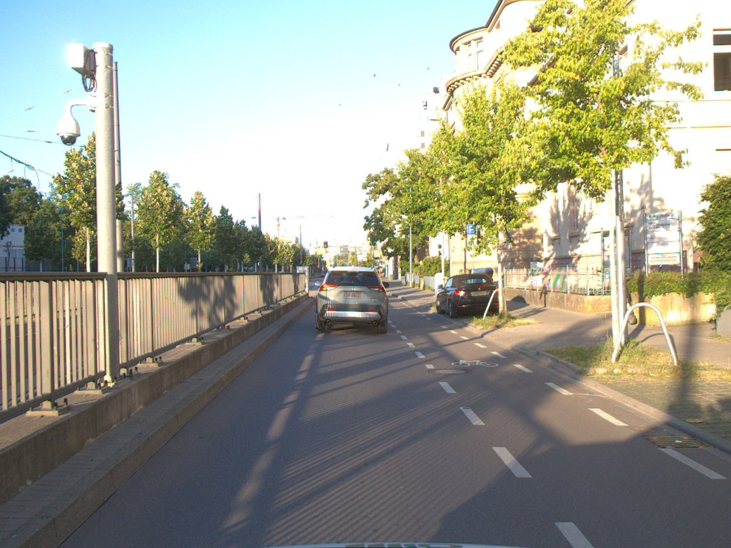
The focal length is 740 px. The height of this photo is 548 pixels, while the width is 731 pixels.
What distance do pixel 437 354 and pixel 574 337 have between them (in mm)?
3509

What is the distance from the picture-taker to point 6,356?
472cm

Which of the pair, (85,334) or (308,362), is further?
(308,362)

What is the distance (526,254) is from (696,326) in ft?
85.4

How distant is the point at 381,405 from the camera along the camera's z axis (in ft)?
27.6

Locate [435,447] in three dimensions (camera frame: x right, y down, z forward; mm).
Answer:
(624, 1474, 6574)

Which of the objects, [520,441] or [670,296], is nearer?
[520,441]

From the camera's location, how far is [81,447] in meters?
5.50

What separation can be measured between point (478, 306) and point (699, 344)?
11953 millimetres

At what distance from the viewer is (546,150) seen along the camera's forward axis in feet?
44.1

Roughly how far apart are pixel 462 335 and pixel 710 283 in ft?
19.6

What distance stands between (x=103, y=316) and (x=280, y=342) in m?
9.11

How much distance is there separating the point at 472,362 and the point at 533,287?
18901mm

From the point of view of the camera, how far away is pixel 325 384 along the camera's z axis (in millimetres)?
10031

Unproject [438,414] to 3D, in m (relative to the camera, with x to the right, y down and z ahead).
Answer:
(0.79, 1.46, 8.02)

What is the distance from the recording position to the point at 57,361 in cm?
555

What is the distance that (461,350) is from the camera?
1451cm

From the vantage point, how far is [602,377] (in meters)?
10.6

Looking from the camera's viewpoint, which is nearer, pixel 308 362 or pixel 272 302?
pixel 308 362

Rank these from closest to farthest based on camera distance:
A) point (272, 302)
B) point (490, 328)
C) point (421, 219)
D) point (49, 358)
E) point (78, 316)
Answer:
point (49, 358) < point (78, 316) < point (490, 328) < point (272, 302) < point (421, 219)

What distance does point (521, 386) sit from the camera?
10042mm

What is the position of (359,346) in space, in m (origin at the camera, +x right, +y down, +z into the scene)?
(-0.12, 1.42, 15.05)

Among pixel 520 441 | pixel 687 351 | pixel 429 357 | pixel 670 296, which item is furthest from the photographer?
pixel 670 296
